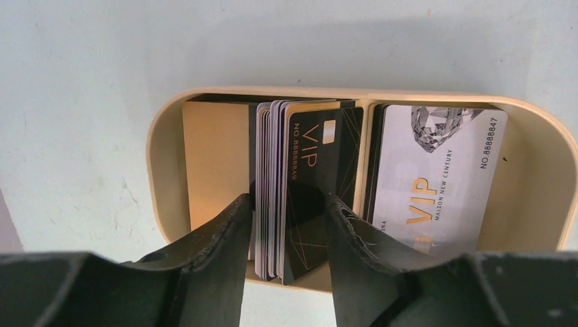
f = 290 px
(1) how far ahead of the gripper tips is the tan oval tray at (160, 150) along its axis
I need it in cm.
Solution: 2.0 cm.
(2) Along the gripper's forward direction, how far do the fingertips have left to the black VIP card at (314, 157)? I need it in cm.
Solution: 0.6 cm.
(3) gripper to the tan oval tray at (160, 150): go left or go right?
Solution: Left.
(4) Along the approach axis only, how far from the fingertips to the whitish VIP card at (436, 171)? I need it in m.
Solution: 0.009 m.
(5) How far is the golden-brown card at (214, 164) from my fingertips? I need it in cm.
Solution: 4.1 cm.
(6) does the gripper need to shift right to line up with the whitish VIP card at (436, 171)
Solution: Yes.
